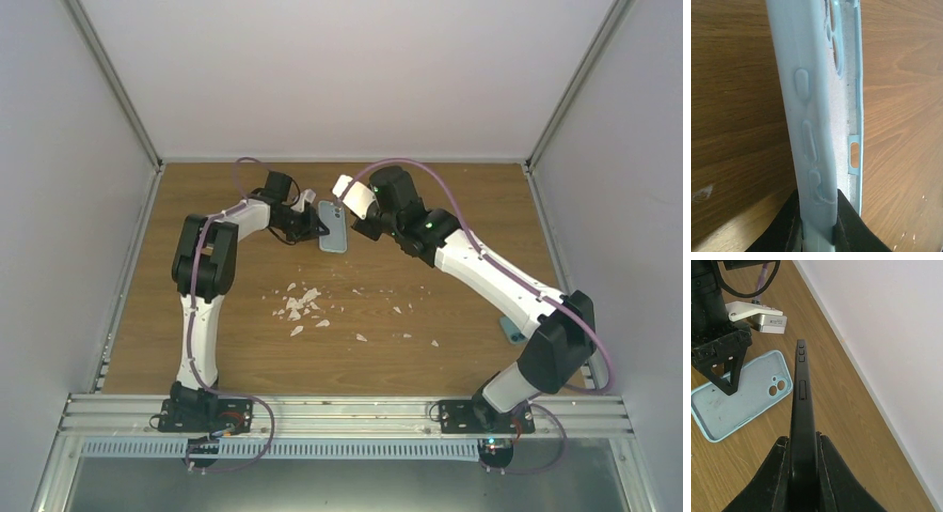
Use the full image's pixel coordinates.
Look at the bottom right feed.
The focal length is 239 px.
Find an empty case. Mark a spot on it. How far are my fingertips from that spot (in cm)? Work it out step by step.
Where the fingertips would meet: pixel (803, 449), depth ≈ 9.6 cm
Empty case: pixel (737, 399), depth ≈ 34.3 cm
Ahead = object depth - fingertip depth = 34.3 - 9.6 = 24.7 cm
Right of the fingertips ≈ -9.4 cm
Down from the fingertips ≈ 1.4 cm
Straight-line distance = sqrt(ahead^2 + right^2 + down^2) = sqrt(24.7^2 + (-9.4)^2 + 1.4^2) = 26.5 cm
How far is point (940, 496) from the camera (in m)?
0.524
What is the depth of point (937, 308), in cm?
38.8
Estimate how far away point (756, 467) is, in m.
0.334
